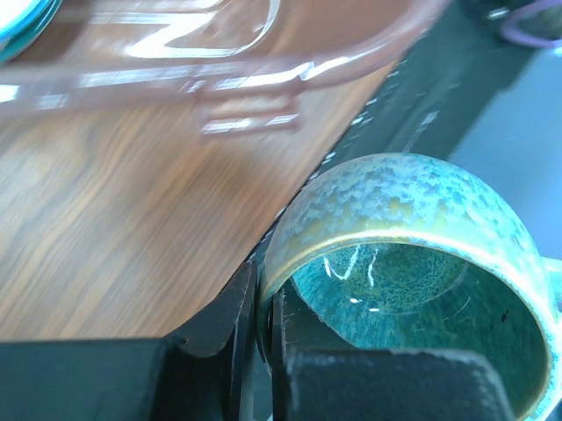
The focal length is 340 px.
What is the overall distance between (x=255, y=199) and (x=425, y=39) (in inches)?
8.97

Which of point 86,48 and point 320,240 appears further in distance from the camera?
point 86,48

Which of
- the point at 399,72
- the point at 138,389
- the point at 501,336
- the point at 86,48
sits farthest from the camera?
the point at 399,72

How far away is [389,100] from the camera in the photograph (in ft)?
1.09

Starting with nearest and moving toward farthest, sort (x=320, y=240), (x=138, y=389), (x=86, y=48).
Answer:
(x=138, y=389) < (x=320, y=240) < (x=86, y=48)

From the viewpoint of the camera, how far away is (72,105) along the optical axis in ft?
0.37

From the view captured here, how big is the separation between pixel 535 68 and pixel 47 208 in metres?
0.50

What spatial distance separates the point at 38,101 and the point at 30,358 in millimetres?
107

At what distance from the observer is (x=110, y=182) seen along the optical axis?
264 millimetres

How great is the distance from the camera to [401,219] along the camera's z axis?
9.3 centimetres

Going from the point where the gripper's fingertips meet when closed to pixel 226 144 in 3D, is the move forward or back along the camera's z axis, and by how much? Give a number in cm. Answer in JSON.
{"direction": "forward", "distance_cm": 14.0}

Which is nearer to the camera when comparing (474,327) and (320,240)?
(320,240)

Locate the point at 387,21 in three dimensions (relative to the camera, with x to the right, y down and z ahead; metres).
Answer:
(0.046, -0.088, 0.155)

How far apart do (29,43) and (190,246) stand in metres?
0.18

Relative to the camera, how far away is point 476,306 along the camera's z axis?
0.470ft

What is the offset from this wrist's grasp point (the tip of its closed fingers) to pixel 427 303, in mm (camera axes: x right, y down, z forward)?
(76, 19, 16)

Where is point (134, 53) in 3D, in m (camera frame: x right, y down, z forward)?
(-0.112, -0.118, 0.250)

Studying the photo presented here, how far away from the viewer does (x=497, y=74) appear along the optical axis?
365 millimetres

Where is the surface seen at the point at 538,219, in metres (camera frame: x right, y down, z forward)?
(0.322, 0.008, 0.432)

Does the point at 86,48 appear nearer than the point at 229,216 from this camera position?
Yes

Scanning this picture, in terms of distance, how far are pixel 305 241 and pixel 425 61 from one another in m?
0.31

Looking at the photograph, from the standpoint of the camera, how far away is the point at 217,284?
0.31 m

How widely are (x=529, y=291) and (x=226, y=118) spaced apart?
0.12 m

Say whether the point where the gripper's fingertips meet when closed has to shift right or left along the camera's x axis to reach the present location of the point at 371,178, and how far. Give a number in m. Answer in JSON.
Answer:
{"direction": "right", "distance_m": 0.036}

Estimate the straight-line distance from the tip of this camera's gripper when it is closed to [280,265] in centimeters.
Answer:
4.2

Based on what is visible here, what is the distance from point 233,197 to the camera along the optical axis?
30.1cm

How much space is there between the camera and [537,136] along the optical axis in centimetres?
40.5
